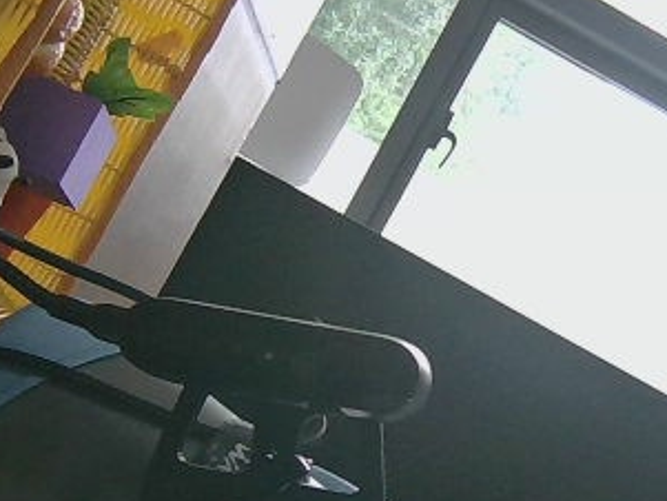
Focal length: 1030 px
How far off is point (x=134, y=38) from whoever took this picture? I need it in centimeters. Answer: About 81.2 centimeters.
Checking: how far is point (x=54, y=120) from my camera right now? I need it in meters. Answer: Estimated at 0.683 meters.
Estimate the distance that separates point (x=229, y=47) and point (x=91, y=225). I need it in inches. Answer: My estimate is 15.0 inches.
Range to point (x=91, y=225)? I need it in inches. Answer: Its depth is about 32.4 inches.
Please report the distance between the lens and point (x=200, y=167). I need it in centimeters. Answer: It's about 126.8 centimeters away.
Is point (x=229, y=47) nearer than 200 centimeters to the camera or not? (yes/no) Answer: Yes
